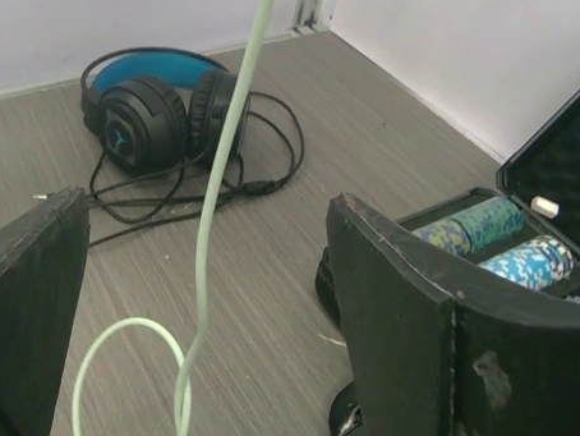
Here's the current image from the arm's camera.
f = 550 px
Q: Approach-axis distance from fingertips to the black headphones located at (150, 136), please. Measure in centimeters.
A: 25.2 cm
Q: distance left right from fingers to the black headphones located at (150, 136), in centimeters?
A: 5.8 cm to the left
